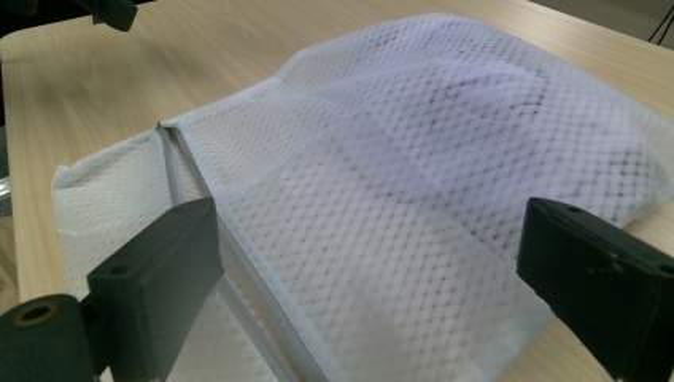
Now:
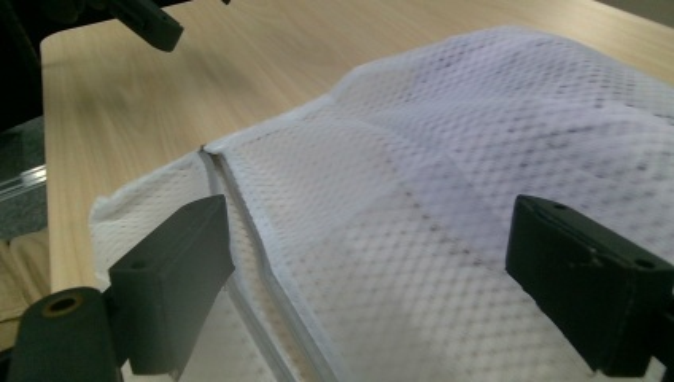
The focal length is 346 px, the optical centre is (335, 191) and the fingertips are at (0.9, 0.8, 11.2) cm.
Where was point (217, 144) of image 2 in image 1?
[172, 120]
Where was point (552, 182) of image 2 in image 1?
[448, 124]
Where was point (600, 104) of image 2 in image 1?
[485, 62]
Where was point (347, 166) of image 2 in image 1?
[287, 129]
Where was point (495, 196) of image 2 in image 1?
[403, 138]
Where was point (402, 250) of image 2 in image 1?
[327, 186]
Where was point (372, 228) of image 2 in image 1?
[302, 170]
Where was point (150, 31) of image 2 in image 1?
[105, 10]
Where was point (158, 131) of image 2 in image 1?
[117, 114]
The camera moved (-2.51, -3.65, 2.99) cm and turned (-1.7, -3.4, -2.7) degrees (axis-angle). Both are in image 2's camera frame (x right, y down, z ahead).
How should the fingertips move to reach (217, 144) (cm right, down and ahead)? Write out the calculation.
Same point in image 1: (172, 120)
Lens distortion: small
With the camera's turn undone = (172, 120) rotated by (1.7, 3.4, 2.7) degrees = (199, 104)
Disparity in y = 104 - 144 = -40 px
Pixels from centre = 104 - 191 = -87 px
Depth = (focal length * move down - pixels from centre * move ahead) / disparity = (346 * (-3.65) - (-87) * 2.99) / (-40) = (-1262.9 - (-260.13)) / (-40) = -1002.77 / (-40) = 25.1 cm
Right of the camera = (x - centre x) * depth / focal length = (217 - 335) * 25.1 / 346 = -8.6 cm
Down from the camera = (y - centre y) * depth / focal length = (144 - 191) * 25.1 / 346 = -3.4 cm
Offset = (right, down, depth) - fingertips = (-8.6, -3.4, 25.1) - (0.9, 0.8, 11.2) = (-9.5, -4.2, 13.9) cm
Between the fingers? no
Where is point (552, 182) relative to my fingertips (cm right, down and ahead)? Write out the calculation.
Same point in image 1: (448, 124)
Lens distortion: small
With the camera's turn undone = (448, 124) rotated by (1.7, 3.4, 2.7) degrees = (475, 118)
Disparity in x = 475 - 552 = -77 px
Pixels from centre = 475 - 335 = 140 px
Depth = (focal length * move right - pixels from centre * move ahead) / disparity = (346 * (-2.51) - 140 * 2.99) / (-77) = (-868.46 - 418.6) / (-77) = -1287.06 / (-77) = 16.7 cm
Right of the camera = (x - centre x) * depth / focal length = (552 - 335) * 16.7 / 346 = 10.5 cm
Down from the camera = (y - centre y) * depth / focal length = (182 - 191) * 16.7 / 346 = -0.4 cm
Offset = (right, down, depth) - fingertips = (10.5, -0.4, 16.7) - (0.9, 0.8, 11.2) = (9.6, -1.2, 5.5) cm
Between the fingers? no
